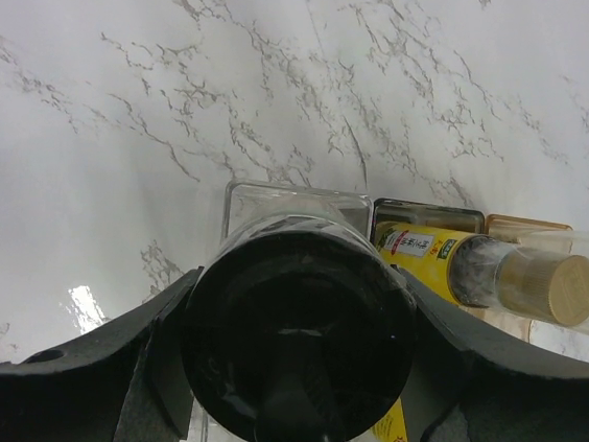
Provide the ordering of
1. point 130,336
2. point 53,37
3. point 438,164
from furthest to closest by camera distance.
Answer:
point 438,164
point 53,37
point 130,336

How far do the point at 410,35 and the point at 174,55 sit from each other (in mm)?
171

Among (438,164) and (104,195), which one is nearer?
(104,195)

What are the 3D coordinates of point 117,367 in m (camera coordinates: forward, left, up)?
(0.071, 0.031, -0.026)

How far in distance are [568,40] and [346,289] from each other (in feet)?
1.27

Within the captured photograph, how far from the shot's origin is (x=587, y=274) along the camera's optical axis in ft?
0.51

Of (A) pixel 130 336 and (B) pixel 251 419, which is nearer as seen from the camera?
(A) pixel 130 336

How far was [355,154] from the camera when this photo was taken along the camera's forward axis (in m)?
0.29

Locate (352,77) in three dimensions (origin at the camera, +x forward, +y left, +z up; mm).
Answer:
(287, -41, 100)

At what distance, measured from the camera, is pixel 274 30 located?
26.6 cm

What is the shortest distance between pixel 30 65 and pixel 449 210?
0.816ft

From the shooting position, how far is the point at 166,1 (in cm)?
24.4

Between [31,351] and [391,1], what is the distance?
0.33 meters

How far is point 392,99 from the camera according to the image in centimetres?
29.8

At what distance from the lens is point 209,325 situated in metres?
0.10

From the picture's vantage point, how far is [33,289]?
229mm

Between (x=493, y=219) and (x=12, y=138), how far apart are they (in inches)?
11.11

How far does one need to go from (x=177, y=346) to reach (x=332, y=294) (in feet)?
0.14

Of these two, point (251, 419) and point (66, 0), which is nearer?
point (251, 419)

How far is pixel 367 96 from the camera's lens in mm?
291

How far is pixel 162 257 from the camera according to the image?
0.824 ft

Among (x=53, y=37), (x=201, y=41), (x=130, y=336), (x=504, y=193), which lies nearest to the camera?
(x=130, y=336)

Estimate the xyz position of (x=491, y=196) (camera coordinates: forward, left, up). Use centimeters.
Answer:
(33.5, -16.3, 2.0)
